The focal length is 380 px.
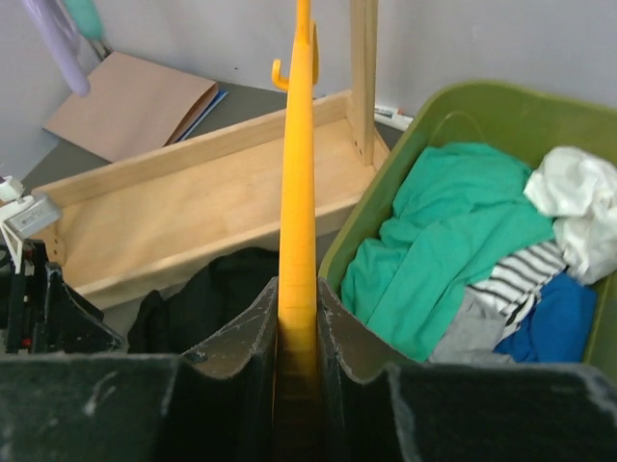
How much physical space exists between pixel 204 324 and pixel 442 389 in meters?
0.429

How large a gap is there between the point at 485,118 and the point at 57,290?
53.3 centimetres

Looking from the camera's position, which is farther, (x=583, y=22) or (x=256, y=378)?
(x=583, y=22)

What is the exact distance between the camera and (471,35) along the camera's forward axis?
0.540 m

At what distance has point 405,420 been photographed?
33 millimetres

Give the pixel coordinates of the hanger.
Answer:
(297,192)

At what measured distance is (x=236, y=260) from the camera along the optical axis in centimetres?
46.1

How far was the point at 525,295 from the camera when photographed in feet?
1.324

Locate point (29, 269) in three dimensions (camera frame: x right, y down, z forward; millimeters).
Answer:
(-259, 33, 347)

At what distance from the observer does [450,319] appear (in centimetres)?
39.0

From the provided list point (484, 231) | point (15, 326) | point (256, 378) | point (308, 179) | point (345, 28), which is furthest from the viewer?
point (345, 28)

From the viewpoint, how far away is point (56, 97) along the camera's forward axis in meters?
0.805

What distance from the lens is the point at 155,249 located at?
0.586 meters

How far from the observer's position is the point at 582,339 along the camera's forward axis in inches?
15.65

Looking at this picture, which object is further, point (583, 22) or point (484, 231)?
point (583, 22)

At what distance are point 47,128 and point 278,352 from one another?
906 mm

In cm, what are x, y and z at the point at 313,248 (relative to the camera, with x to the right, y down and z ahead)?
(0.2, 0.4, 11.4)

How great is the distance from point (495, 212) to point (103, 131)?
71.4cm
